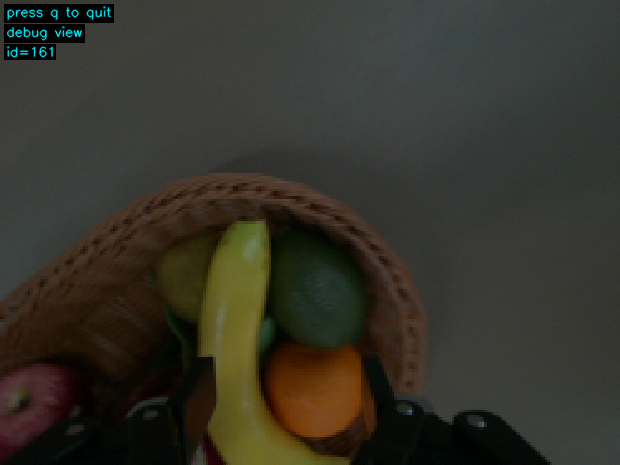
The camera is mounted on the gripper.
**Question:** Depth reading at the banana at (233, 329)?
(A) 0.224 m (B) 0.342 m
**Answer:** (A) 0.224 m

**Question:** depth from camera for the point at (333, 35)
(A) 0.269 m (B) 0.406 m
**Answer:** (A) 0.269 m

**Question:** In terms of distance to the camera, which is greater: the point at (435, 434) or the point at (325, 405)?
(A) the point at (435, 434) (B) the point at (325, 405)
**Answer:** (B) the point at (325, 405)

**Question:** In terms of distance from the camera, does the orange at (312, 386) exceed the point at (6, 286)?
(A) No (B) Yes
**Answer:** (A) No

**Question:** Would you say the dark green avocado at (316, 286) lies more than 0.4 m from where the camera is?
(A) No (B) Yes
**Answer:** (A) No

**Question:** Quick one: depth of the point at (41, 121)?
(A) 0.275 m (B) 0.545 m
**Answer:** (A) 0.275 m

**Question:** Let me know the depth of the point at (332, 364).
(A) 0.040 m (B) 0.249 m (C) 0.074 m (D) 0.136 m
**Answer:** (B) 0.249 m

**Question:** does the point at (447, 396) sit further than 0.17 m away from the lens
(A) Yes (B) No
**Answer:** (A) Yes

